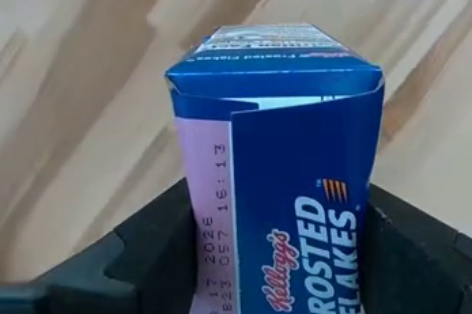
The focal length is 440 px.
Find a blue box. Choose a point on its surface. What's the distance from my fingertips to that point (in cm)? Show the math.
Where the fingertips would meet: at (277, 197), depth ≈ 11.0 cm
Blue box: at (278, 91), depth ≈ 8.1 cm
Ahead = object depth − fingertip depth = 8.1 − 11.0 = -2.9 cm
Right of the fingertips ≈ -0.3 cm
Down from the fingertips ≈ -2.4 cm
Straight-line distance = √(ahead² + right² + down²) = √((-2.9)² + (-0.3)² + (-2.4)²) = 3.8 cm
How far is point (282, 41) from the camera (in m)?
0.108
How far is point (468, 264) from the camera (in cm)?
6.4
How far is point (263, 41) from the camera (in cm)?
10.9
